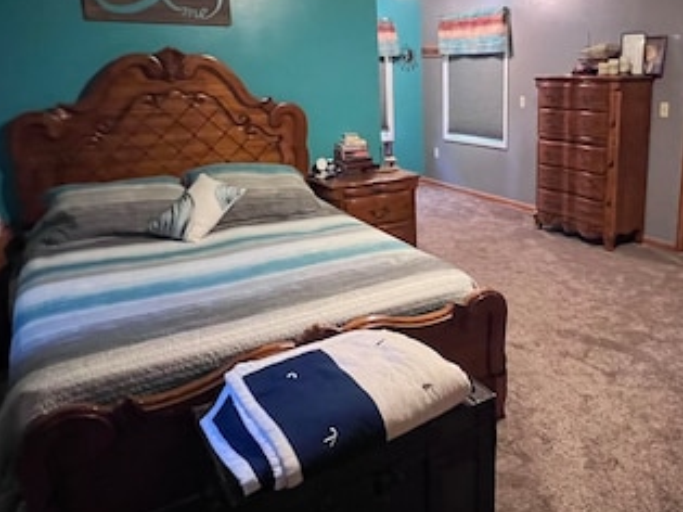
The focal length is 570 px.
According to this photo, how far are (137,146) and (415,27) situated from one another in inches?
162

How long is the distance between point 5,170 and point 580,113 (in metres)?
3.69

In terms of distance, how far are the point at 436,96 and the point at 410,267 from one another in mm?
4672

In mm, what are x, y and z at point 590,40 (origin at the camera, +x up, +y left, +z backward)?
(1839, -2113, -4368)

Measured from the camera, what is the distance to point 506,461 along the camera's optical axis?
2112 mm

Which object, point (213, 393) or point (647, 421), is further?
point (647, 421)

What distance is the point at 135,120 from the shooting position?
3.48m

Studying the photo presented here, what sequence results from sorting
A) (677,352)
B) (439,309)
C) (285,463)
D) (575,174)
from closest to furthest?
(285,463), (439,309), (677,352), (575,174)

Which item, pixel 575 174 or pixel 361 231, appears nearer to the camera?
pixel 361 231

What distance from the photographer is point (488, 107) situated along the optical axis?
18.8ft

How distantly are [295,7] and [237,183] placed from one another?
132cm

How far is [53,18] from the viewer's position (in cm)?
332

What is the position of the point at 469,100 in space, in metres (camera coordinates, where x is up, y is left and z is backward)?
(1.71, -1.42, -6.01)

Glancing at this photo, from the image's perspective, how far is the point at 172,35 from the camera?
3.53 meters

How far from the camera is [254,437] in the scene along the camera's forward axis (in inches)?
57.4

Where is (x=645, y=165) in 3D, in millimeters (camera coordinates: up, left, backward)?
(718, -2447, -4146)

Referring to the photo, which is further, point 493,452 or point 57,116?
point 57,116

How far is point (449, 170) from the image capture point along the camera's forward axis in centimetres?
663

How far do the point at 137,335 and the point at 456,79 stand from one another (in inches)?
201

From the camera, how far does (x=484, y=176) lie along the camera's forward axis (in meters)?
6.05

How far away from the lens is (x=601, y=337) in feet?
9.44

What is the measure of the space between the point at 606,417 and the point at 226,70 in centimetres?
284

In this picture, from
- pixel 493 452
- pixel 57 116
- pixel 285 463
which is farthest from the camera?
pixel 57 116
